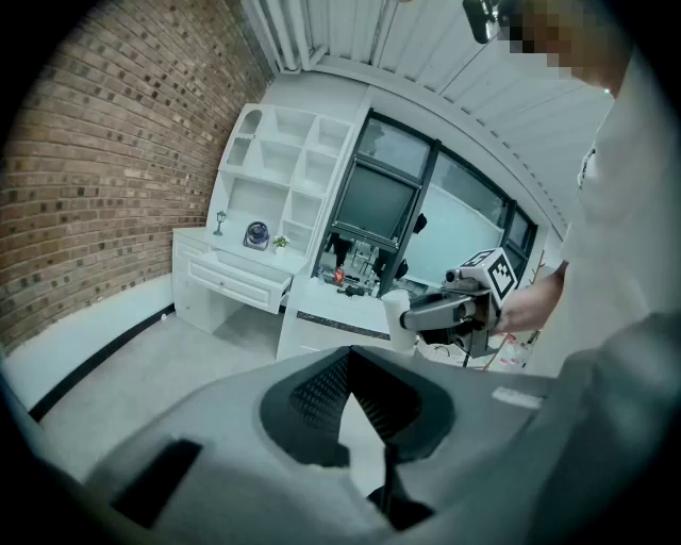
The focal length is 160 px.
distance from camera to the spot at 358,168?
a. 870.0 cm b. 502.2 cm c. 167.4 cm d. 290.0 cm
c. 167.4 cm
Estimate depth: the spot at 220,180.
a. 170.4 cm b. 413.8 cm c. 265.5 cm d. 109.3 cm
d. 109.3 cm
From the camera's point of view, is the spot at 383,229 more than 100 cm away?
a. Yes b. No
a. Yes
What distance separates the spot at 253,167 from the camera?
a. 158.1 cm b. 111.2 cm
b. 111.2 cm
